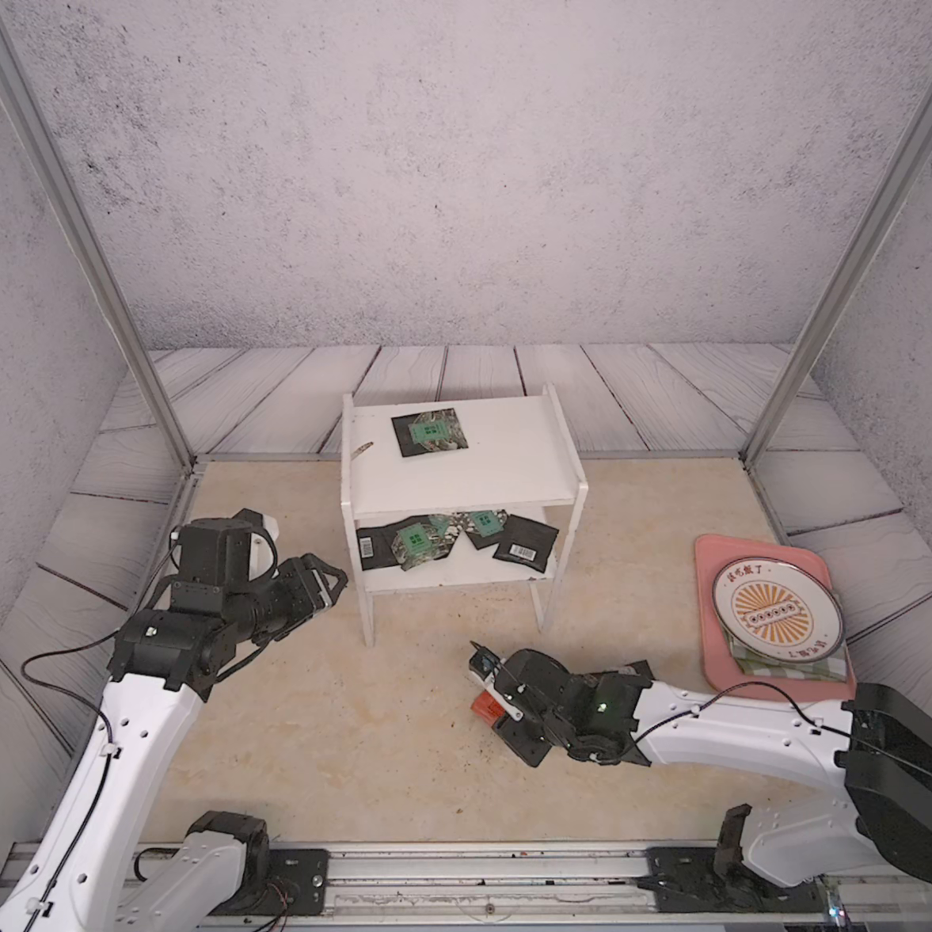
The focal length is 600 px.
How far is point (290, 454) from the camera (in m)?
1.275
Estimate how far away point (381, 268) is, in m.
0.976
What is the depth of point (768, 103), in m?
0.801
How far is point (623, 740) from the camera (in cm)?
57.5
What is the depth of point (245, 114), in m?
0.808
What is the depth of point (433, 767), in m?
0.845
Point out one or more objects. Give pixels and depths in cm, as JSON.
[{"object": "green tea bag top shelf", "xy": [434, 430], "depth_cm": 80.0}, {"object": "metal base rail", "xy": [382, 897], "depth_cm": 73.9}, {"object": "black barcode tea bag", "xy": [521, 542], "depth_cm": 88.3}, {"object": "black barcode tea bag", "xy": [374, 545], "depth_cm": 89.1}, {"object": "green crumpled tea bag", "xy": [430, 539], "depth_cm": 88.7}, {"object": "small green tea bag", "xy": [485, 528], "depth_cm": 91.0}]
